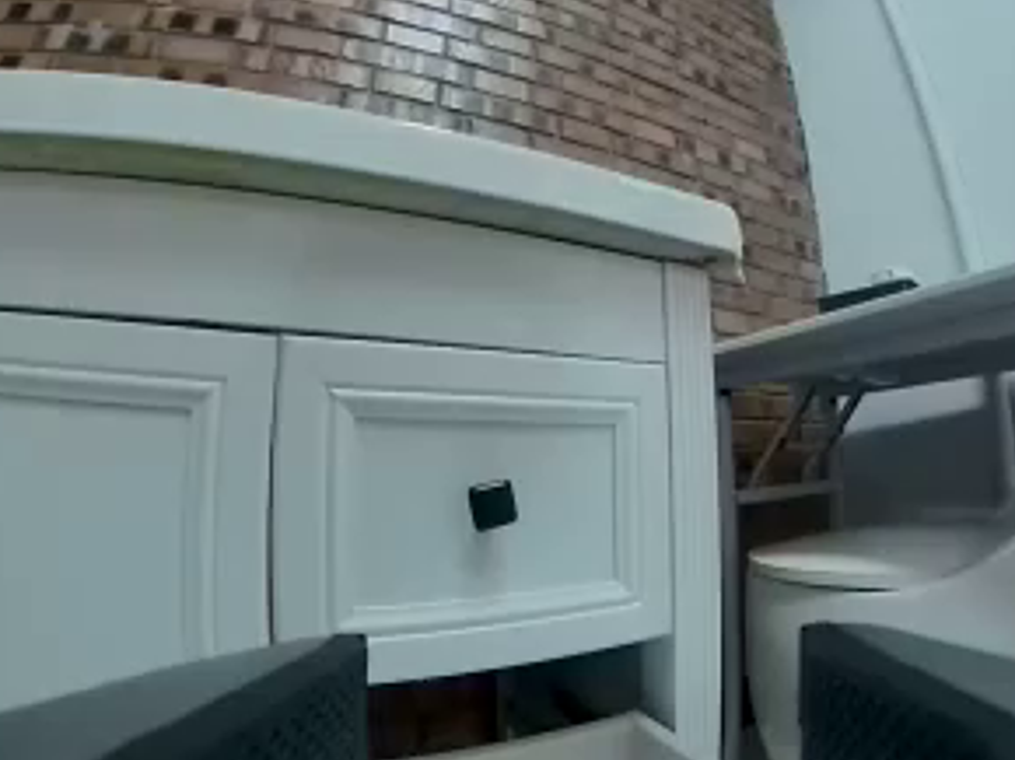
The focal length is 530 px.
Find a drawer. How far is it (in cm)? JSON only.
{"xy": [390, 432], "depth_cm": 31.6}
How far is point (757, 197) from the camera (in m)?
1.159
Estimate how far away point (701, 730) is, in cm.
38.8
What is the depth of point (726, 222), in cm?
43.2
